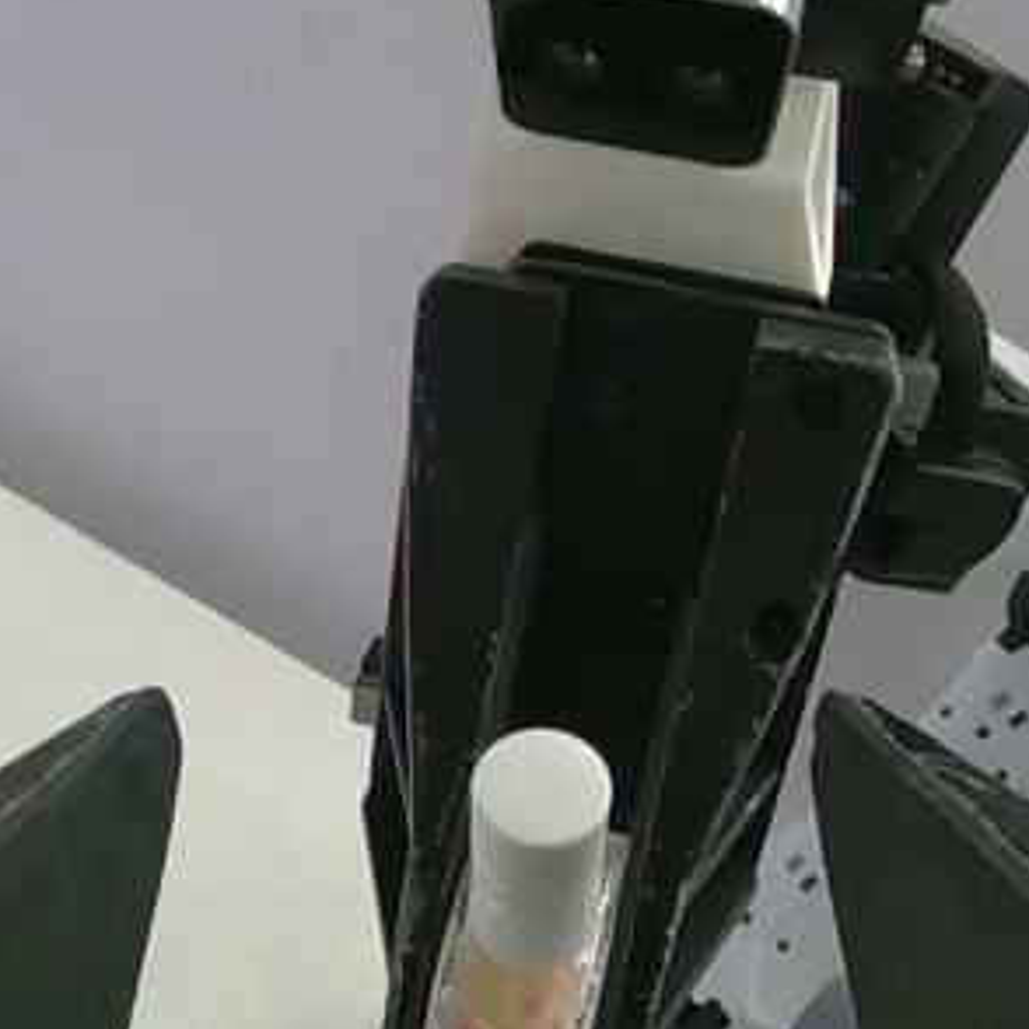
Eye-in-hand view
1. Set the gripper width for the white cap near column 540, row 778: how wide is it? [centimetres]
1.5 centimetres.
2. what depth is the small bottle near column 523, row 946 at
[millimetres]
159 millimetres.
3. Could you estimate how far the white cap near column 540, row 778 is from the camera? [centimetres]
15.1 centimetres.
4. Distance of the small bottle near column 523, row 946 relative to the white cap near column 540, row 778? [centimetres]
2.2 centimetres.
